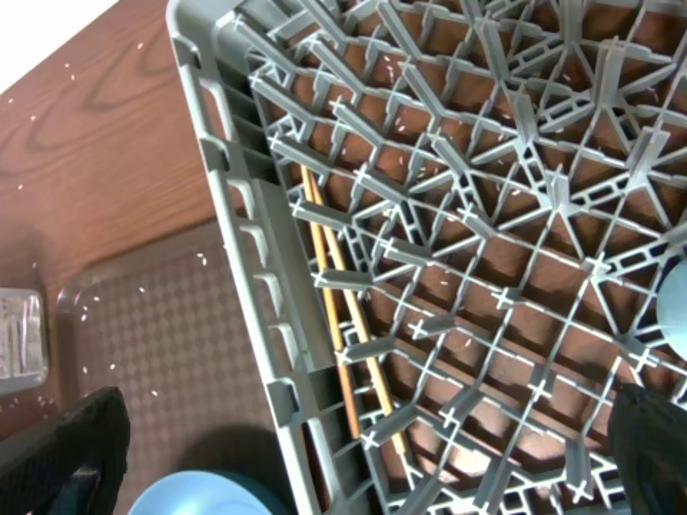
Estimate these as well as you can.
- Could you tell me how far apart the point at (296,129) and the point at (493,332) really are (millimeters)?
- ~242 mm
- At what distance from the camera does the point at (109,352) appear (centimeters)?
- ~51.8 cm
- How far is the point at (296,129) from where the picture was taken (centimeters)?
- ~41.8 cm
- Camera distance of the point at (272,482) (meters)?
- ~0.412 m
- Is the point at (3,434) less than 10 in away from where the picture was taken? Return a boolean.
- false
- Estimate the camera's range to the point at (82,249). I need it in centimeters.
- ~55.9 cm
